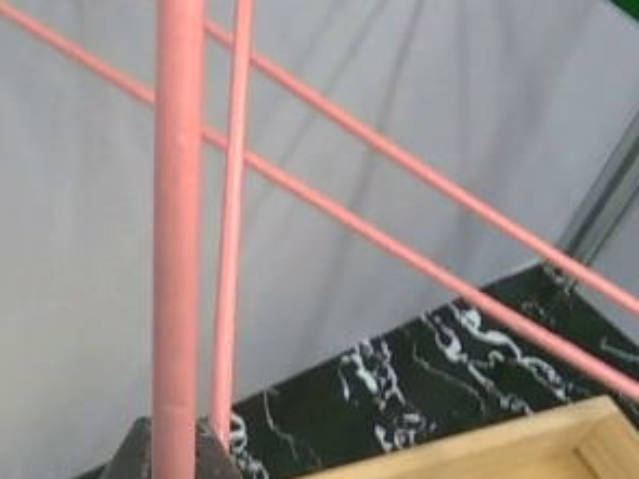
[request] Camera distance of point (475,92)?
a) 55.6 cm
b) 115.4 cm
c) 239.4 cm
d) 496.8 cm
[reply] a)
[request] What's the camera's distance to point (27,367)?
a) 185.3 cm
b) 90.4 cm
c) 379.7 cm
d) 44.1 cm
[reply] d)
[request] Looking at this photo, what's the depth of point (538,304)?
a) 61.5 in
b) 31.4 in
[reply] b)
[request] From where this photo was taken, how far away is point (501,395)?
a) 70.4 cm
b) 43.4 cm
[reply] a)
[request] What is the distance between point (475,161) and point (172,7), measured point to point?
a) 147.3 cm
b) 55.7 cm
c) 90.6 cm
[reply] b)
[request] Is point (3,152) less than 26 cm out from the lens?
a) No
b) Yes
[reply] a)
